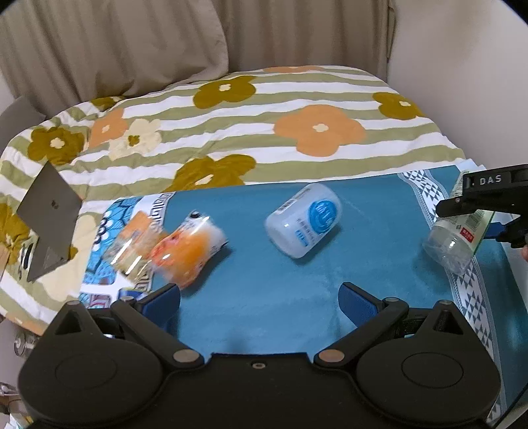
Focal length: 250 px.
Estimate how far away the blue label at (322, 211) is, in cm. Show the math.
True span ≈ 3.6 cm
Edges: (322, 200), (322, 233)
Apparent span = 233 − 200 = 33 px
Depth = focal length × true span ÷ apparent span = 250 × 3.6 ÷ 33 = 27.3 cm
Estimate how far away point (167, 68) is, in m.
1.027
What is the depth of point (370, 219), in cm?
31.1
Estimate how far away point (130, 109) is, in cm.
92.7
